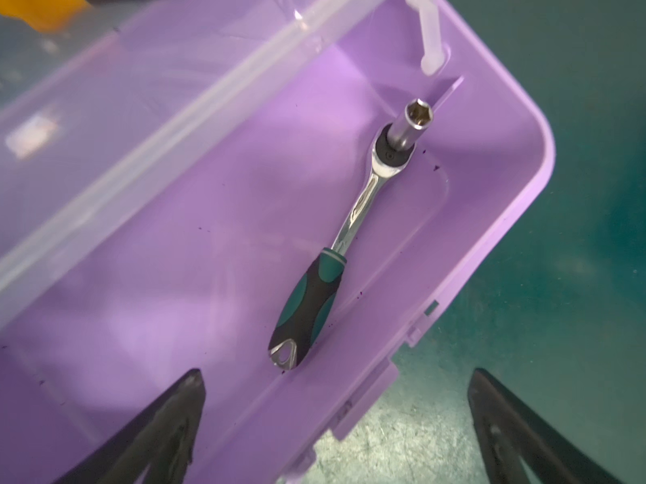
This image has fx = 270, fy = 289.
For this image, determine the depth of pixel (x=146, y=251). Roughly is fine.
It's roughly 6 inches from the lens.
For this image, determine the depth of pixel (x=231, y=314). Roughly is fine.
It's roughly 6 inches from the lens.
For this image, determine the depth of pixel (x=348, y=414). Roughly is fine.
It's roughly 4 inches from the lens.
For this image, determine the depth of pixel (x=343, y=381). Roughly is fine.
It's roughly 4 inches from the lens.
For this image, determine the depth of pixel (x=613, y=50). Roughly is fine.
It's roughly 8 inches from the lens.
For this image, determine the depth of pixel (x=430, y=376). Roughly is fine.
It's roughly 7 inches from the lens.
